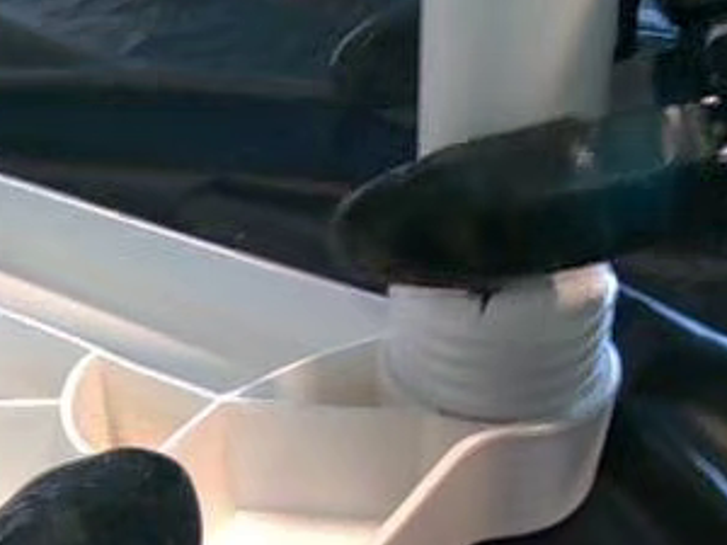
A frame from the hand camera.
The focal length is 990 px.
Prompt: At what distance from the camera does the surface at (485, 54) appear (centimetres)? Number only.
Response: 16.7

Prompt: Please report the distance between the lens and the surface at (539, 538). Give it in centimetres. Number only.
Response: 21.0

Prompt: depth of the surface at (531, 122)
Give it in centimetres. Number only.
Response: 16.7

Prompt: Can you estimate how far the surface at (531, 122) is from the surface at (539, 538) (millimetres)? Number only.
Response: 94

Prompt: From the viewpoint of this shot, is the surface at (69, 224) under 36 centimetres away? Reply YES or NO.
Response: YES.

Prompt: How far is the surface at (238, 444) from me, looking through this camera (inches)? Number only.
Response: 7.9

